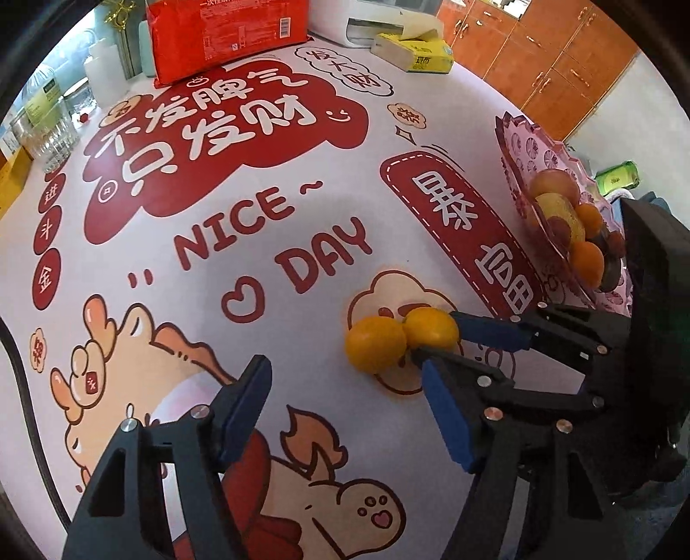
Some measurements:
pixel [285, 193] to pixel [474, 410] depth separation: 118mm
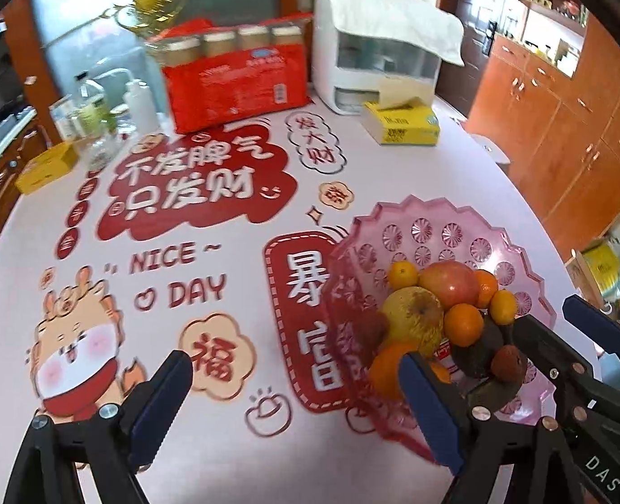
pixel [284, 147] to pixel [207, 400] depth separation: 234mm
